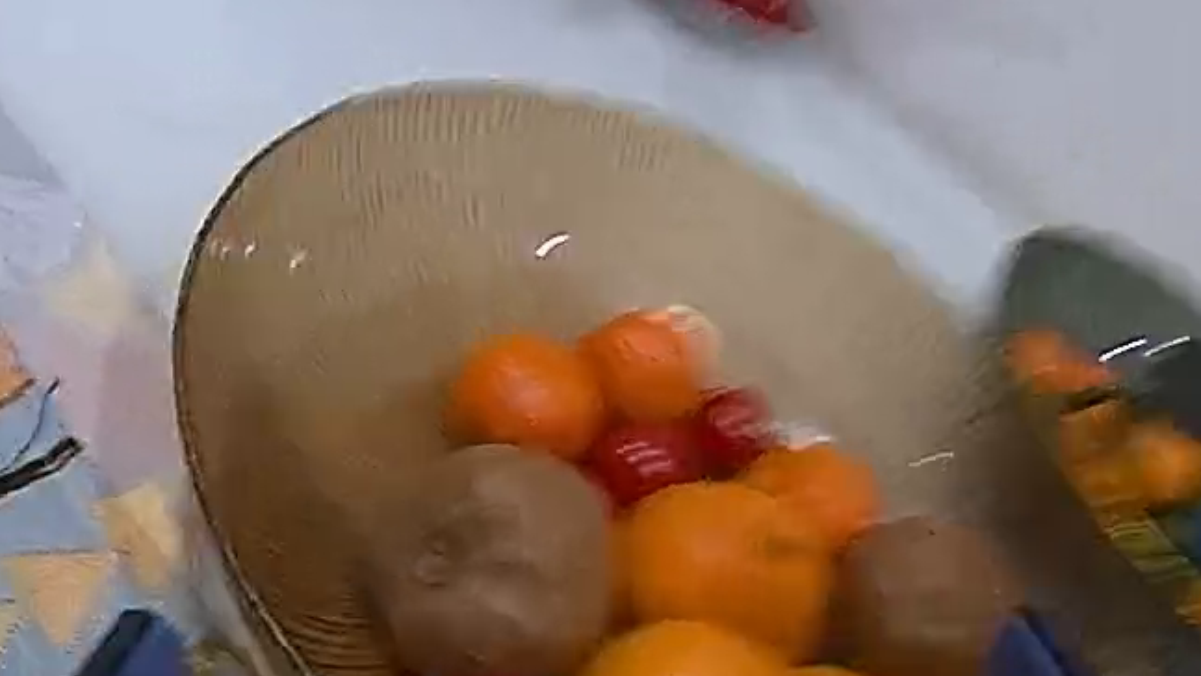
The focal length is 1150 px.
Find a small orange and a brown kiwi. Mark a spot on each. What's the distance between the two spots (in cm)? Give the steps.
Small orange: at (522, 392), depth ≈ 31.1 cm
Brown kiwi: at (490, 569), depth ≈ 24.5 cm
Difference in the image plane ≈ 3.5 cm
Depth difference = 31.1 − 24.5 = 6.6 cm
Total distance = √(difference in the image plane² + depth difference²) = √(3.5² + 6.6²) = 7.5 cm
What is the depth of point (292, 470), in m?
0.284
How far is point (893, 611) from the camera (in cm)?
28.5
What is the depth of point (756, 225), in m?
0.388
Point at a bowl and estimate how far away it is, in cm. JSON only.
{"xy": [409, 225], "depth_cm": 33.3}
